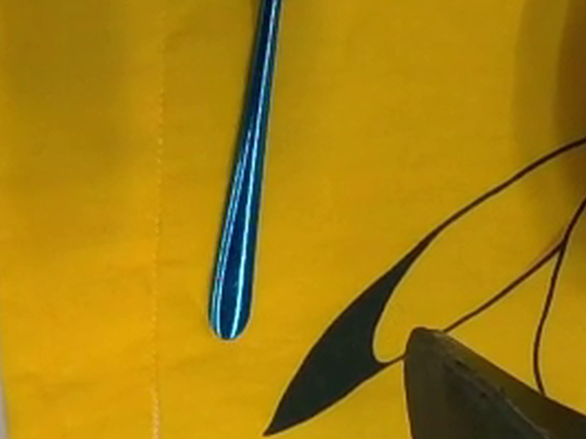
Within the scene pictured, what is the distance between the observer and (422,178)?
230 mm

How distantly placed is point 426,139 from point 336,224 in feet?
0.10

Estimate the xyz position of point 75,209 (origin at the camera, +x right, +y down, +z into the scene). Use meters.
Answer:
(-0.052, -0.002, 0.200)

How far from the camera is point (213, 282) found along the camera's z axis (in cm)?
22.1

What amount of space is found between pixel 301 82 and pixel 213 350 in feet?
0.25

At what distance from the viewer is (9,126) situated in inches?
7.33

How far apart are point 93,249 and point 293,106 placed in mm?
59

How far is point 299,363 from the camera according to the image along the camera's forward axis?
24.2 centimetres

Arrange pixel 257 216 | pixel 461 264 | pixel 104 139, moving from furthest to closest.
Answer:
pixel 461 264
pixel 257 216
pixel 104 139

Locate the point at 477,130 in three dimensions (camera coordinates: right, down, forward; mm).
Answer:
(47, -23, 229)

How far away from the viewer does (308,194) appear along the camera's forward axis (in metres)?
0.22

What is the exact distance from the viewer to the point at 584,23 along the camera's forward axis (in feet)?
0.74

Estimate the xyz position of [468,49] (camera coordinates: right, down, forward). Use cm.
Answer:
(4.2, -4.2, 21.8)

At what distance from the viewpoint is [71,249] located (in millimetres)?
204

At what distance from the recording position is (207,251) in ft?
0.71

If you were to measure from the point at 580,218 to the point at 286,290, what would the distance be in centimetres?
8.8

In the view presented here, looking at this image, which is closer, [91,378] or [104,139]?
[104,139]

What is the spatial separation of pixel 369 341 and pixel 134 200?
0.273 ft

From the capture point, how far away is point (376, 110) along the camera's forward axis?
216 millimetres

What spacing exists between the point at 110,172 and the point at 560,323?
0.484 ft

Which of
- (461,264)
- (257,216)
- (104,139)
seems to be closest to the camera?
(104,139)

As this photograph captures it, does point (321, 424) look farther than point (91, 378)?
Yes
